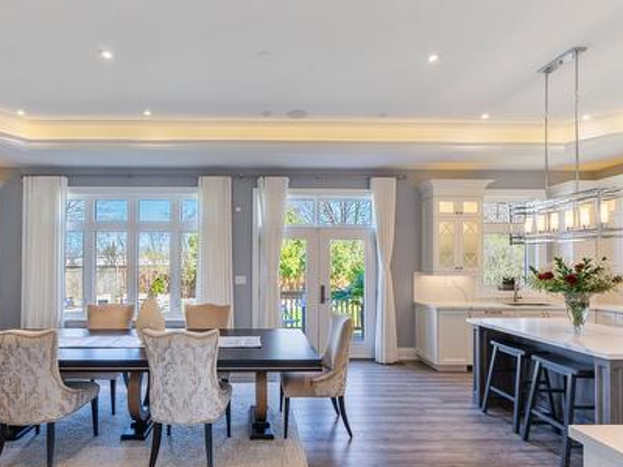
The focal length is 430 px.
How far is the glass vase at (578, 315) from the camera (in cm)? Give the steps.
Opposite edges: (576, 292), (576, 333)
Physical span ≈ 32.3 cm
Span in the image = 333 - 292 = 41 px
Distance = focal length · physical span / span in the image = 430 · 32.3 / 41 = 338.8 cm
